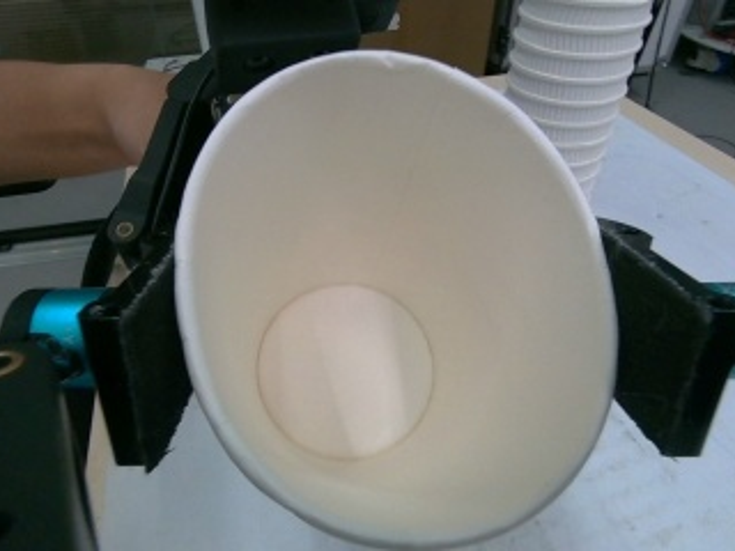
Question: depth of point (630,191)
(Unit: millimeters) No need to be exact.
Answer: Close to 430 mm.

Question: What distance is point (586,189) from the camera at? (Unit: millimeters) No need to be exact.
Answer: 369 mm or so.

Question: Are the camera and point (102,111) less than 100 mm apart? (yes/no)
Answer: no

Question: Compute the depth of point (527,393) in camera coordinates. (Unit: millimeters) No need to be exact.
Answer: That's 96 mm.

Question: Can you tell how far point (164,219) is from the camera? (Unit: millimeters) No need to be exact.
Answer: 154 mm or so.

